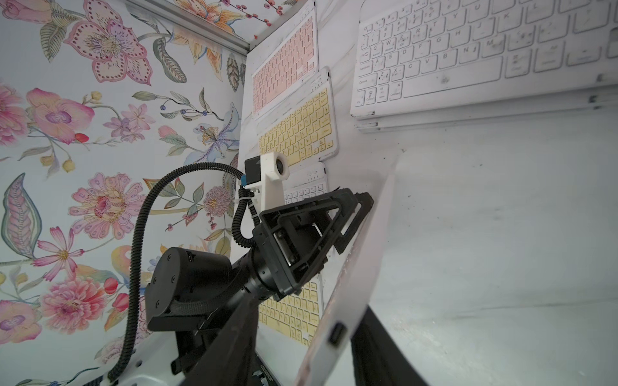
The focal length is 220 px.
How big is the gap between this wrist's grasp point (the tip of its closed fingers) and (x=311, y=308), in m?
0.312

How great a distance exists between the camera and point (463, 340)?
0.686ft

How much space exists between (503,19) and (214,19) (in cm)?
63.1

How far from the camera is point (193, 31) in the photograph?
587 mm

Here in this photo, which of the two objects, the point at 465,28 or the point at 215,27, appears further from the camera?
the point at 215,27

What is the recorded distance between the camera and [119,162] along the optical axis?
52.6 cm

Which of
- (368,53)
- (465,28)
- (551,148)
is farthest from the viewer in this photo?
(368,53)

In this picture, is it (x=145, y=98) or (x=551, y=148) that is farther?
(x=145, y=98)

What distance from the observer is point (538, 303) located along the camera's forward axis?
17.4cm

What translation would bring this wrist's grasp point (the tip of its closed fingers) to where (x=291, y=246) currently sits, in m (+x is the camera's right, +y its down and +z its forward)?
(-0.010, -0.002, 0.090)

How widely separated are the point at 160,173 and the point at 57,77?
10.15 inches

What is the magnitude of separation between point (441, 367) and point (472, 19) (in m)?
0.322

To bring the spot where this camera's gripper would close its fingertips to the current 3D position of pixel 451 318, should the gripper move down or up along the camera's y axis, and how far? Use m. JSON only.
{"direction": "down", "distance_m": 0.075}

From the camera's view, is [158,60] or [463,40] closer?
[463,40]

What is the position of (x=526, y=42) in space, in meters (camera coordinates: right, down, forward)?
(0.182, -0.108, 0.174)

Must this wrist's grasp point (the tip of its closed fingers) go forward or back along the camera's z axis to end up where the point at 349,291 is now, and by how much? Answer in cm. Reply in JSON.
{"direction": "back", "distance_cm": 2.7}

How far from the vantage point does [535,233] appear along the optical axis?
0.178m

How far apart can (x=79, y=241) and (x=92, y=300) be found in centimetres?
14.1

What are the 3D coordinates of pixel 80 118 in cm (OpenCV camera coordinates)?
(-48.9, -13.8, 47.6)

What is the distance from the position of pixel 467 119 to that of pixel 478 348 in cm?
20.3

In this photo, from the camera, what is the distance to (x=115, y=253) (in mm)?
537

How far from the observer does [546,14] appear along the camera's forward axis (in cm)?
16.7

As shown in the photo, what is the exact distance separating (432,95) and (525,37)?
0.238ft

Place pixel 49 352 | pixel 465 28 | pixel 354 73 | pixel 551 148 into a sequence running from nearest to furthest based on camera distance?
1. pixel 551 148
2. pixel 465 28
3. pixel 354 73
4. pixel 49 352

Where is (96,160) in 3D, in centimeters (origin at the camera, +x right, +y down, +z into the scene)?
(-47.7, -5.3, 49.9)

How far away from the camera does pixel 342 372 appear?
31.4cm

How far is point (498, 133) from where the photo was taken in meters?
0.200
